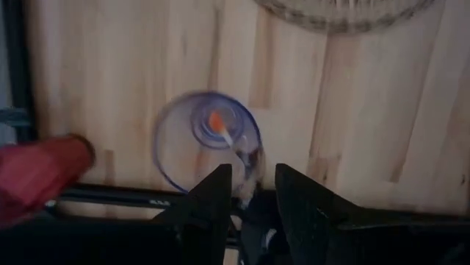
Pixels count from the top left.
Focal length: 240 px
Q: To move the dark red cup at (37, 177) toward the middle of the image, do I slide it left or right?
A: right
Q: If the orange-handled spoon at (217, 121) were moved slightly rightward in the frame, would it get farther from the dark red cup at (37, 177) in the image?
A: yes
